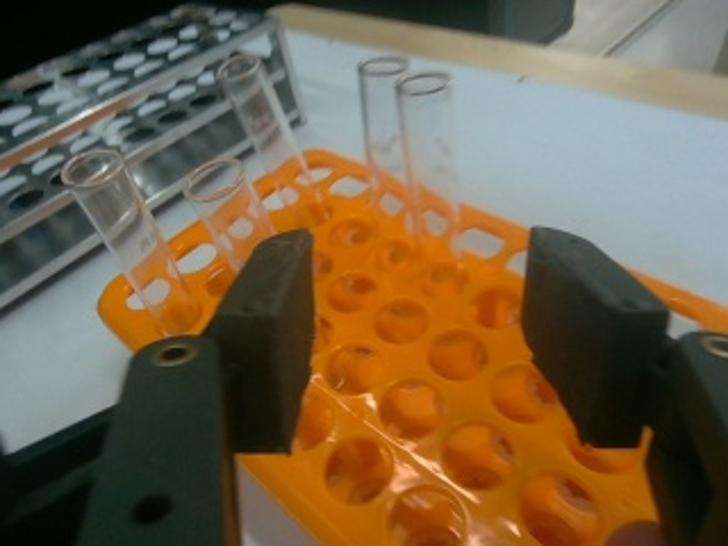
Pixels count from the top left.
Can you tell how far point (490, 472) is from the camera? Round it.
About 13cm.
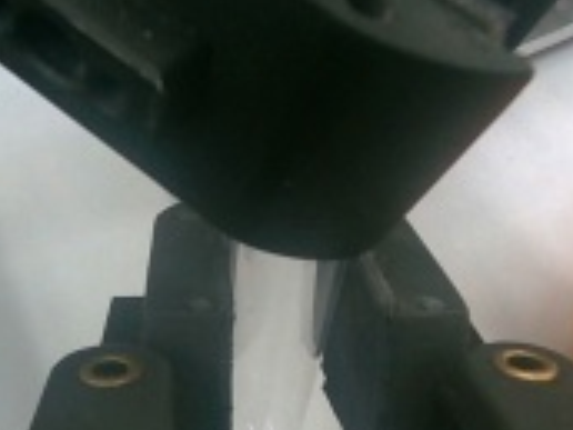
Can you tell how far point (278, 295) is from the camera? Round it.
About 9cm.
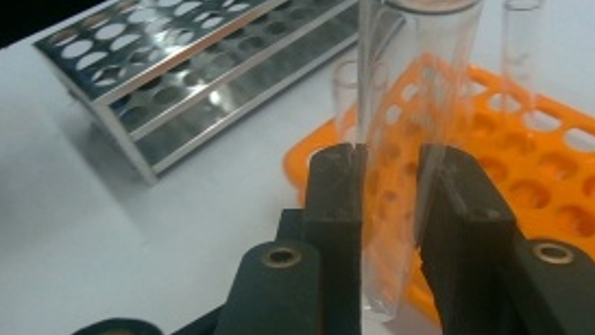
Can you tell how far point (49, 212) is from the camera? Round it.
About 33cm.
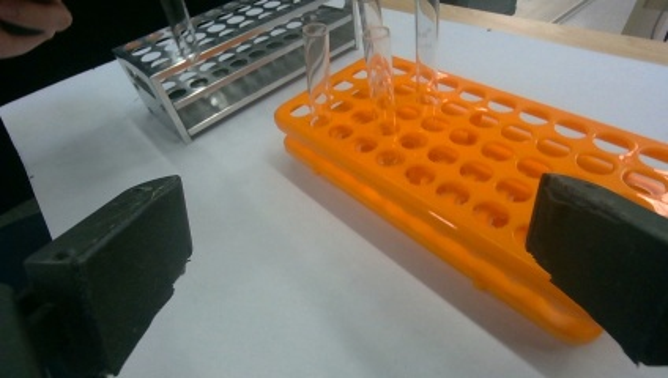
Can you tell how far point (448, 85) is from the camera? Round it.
About 27cm.
